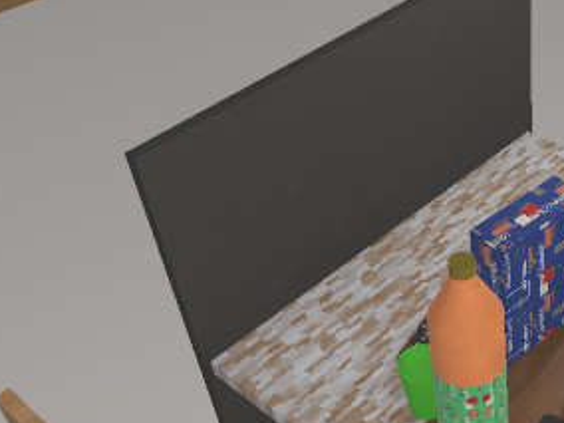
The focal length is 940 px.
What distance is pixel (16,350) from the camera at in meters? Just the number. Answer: 2.53
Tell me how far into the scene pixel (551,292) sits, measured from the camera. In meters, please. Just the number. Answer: 1.25
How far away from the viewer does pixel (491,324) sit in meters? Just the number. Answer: 1.01
